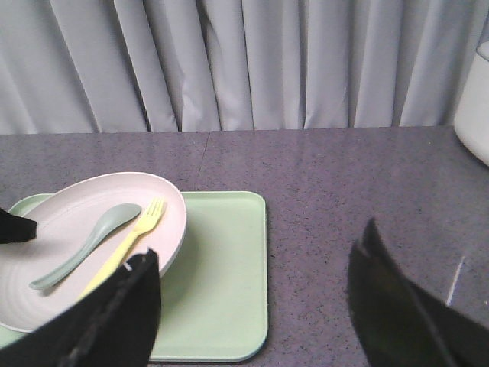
Looking down the gripper's axis, how far ahead of the tips is the yellow fork located at (148,221)?
(1) 0.567 m (2) 0.325 m
Answer:
(2) 0.325 m
does the gripper need to shift left to line up with the yellow fork located at (148,221)
(1) No (2) Yes
Answer:
(2) Yes
